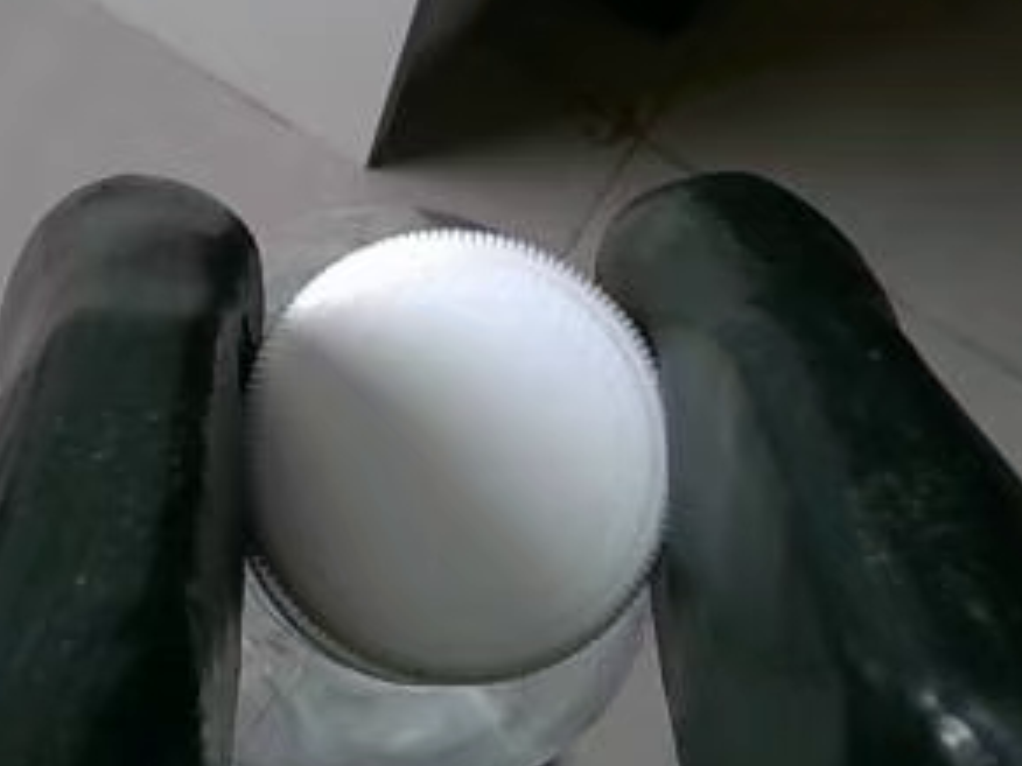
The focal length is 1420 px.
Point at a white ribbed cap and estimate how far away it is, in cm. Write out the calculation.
Pixel: (453, 400)
Opposite edges: (456, 232), (456, 680)
Apparent size = 680 − 232 = 448 px
Real size ≈ 2.7 cm
Distance = focal length × real size / apparent size = 1420 × 2.7 / 448 = 8.6 cm
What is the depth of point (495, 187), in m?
0.699
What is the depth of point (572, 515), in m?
0.082
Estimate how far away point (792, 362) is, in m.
0.073
